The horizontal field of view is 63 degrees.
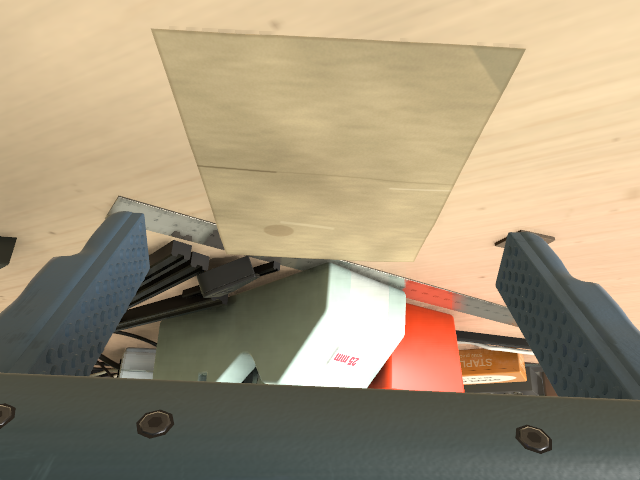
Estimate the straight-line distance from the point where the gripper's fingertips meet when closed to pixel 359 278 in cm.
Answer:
15.0

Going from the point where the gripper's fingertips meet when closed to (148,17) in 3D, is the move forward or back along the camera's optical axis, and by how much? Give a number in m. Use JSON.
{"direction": "back", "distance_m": 0.020}

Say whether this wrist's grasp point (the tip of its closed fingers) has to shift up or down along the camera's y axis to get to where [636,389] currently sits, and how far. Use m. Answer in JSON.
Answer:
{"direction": "down", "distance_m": 0.025}

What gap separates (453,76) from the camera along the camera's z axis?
0.526 ft

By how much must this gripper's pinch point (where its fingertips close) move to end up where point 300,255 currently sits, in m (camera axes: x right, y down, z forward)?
(-0.013, 0.006, 0.129)

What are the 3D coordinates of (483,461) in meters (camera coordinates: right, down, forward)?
(0.021, 0.028, 0.066)

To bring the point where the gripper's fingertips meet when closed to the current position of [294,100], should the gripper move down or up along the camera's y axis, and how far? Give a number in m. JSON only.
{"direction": "up", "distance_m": 0.050}

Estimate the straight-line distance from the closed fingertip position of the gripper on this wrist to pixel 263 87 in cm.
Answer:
5.6

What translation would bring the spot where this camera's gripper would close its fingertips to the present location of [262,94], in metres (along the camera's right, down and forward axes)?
(-0.021, -0.051, 0.007)

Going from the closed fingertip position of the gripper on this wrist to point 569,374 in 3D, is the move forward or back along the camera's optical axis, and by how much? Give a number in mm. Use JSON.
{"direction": "back", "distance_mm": 44}

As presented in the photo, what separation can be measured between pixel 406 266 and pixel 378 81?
0.160 metres

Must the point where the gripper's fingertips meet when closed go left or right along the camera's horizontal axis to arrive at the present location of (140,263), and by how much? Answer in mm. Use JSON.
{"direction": "left", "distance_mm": 55}

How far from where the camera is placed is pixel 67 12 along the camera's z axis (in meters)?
0.144

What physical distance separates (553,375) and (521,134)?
0.094 meters

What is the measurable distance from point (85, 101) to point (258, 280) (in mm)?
180

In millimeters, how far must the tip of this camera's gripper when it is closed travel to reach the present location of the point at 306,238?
109

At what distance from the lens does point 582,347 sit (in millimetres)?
115

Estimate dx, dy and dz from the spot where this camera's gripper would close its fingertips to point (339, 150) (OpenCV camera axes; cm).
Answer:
(0.6, -3.7, 3.5)

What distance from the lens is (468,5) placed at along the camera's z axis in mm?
137

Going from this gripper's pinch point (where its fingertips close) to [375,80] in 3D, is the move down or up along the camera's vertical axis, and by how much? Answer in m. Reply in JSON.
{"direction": "up", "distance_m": 0.053}
